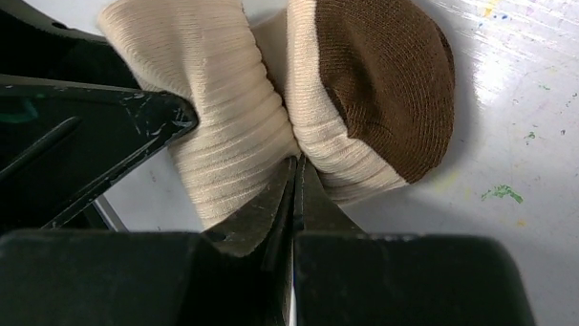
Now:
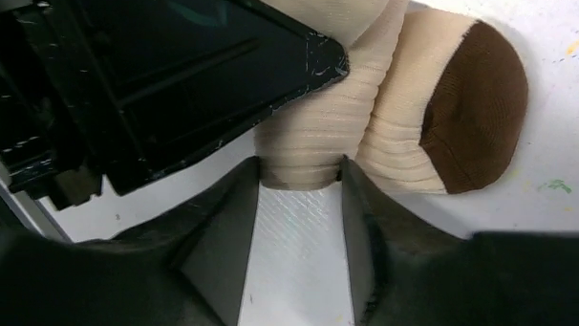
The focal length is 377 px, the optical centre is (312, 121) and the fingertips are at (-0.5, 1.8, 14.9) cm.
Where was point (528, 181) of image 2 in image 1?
[470, 186]
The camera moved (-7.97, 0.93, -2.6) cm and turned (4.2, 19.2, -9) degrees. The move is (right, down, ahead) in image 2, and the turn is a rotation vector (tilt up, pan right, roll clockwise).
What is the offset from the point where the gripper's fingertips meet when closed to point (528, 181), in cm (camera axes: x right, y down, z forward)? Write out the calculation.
Same point in image 1: (470, 186)
Lens distortion: small
Without the rotation = (470, 186) rotated by (-4.2, -19.2, 9) degrees = (324, 222)
Disparity in x = 324 - 528 = -204 px
Pixels from centre = 324 - 312 = 12 px
Depth = (focal length * move right - pixels from centre * move ahead) / disparity = (377 * (-7.97) - 12 * (-2.6)) / (-204) = (-3004.69 - (-31.2)) / (-204) = -2973.49 / (-204) = 14.6 cm
Right of the camera = (x - centre x) * depth / focal length = (528 - 312) * 14.6 / 377 = 8.4 cm
Down from the camera = (y - centre y) * depth / focal length = (181 - 121) * 14.6 / 377 = 2.3 cm
From the fingertips = (right, down, depth) - fingertips = (8.4, 2.3, 14.6) - (-0.5, 1.8, 14.9) = (8.9, 0.5, -0.3) cm
Between the fingers? no
